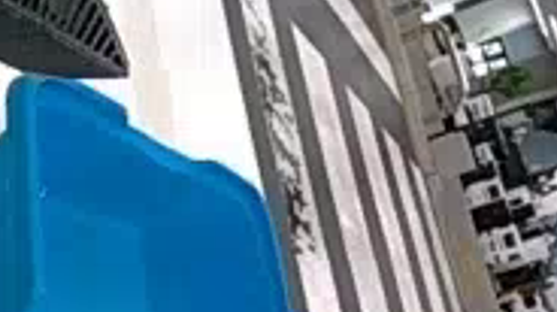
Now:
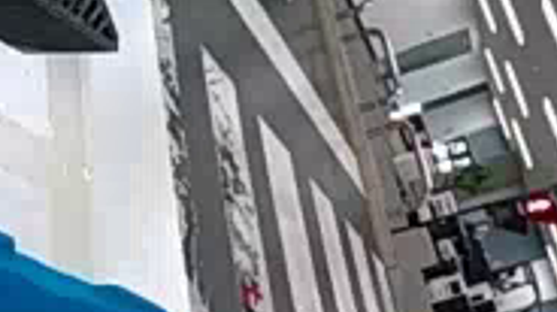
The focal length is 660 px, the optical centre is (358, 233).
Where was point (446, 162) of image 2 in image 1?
[481, 64]
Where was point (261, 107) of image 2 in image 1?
[294, 13]
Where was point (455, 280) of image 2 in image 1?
[493, 184]
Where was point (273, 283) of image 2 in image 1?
[316, 190]
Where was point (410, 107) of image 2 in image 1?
[442, 8]
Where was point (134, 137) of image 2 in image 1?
[199, 30]
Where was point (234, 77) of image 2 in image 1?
out of view
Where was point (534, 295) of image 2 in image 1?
out of view
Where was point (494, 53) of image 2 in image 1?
out of view
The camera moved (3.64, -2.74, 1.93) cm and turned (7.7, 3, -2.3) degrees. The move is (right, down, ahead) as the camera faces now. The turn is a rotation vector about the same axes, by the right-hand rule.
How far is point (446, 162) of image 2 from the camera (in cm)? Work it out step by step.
Match in image 1: (481, 64)
Lens distortion: small
Without the rotation = (481, 64) rotated by (-7.7, -3, 2.3) degrees = (448, 161)
Shift in x = 448 − 446 = 2 px, too small to triangulate
Depth by eye ≈ 775.2 cm
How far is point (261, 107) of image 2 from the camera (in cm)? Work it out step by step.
Match in image 1: (294, 13)
Lens distortion: small
Without the rotation = (294, 13) rotated by (-7.7, -3, 2.3) degrees = (269, 104)
Shift in x = 269 − 261 = 8 px, too small to triangulate
Depth by eye ≈ 420.1 cm
